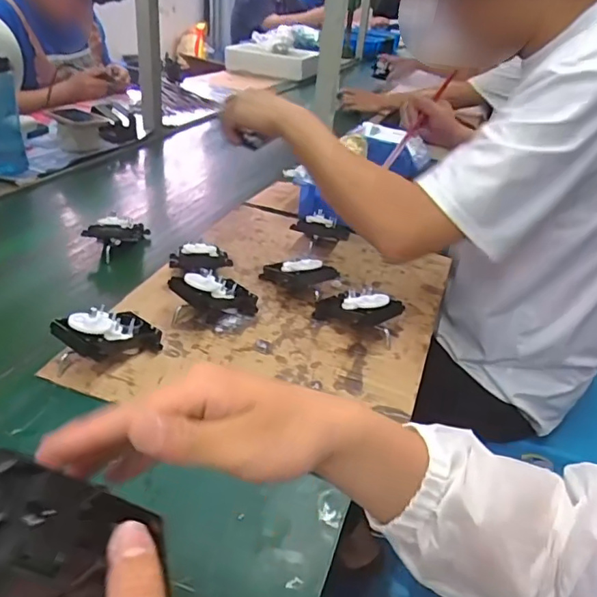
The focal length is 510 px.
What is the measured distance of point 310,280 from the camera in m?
0.678

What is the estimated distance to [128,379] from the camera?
1.789 ft

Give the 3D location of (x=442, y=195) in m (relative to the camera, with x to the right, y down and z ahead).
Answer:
(0.170, -0.122, 0.605)

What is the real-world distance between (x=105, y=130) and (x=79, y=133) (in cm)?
6.9

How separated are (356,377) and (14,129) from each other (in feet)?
3.057

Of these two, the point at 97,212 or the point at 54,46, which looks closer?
the point at 97,212

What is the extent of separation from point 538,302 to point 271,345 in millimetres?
419

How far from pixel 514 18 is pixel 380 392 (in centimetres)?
62.2

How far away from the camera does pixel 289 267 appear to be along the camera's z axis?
69.4cm

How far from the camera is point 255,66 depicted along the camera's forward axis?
245.3 centimetres

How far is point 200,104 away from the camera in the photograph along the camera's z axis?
66.64 inches

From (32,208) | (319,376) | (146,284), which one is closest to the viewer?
(319,376)

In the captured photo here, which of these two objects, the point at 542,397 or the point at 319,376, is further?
the point at 542,397

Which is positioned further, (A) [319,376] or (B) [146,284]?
(B) [146,284]

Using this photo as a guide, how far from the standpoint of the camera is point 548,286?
74.9cm

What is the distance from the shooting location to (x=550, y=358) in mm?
796

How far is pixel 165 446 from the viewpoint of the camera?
0.255 m

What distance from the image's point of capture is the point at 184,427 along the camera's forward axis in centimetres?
26.4

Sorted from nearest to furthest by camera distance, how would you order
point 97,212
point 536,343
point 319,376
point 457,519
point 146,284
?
1. point 457,519
2. point 319,376
3. point 146,284
4. point 536,343
5. point 97,212

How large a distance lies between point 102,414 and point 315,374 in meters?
0.332

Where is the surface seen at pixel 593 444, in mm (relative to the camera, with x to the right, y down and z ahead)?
(540, 266, 940)

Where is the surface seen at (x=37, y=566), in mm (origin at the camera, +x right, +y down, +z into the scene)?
(-101, 104, 199)

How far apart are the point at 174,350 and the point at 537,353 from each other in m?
0.550
